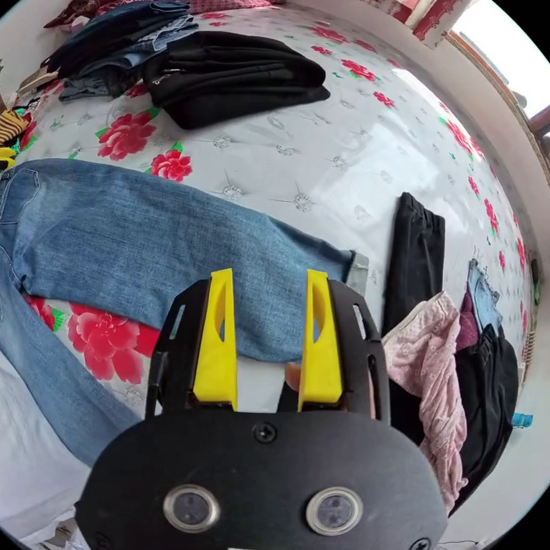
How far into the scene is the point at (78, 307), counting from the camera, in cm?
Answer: In camera coordinates, the point at (78, 307) has a depth of 25.6 cm.
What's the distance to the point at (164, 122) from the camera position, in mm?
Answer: Measured from the camera, the point at (164, 122) is 337 mm away.
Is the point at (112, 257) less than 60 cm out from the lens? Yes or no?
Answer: yes
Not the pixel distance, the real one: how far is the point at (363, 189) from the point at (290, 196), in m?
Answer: distance from the point at (363, 189) to the point at (290, 196) is roughly 0.176 m
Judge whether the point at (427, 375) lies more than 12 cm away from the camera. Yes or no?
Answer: yes
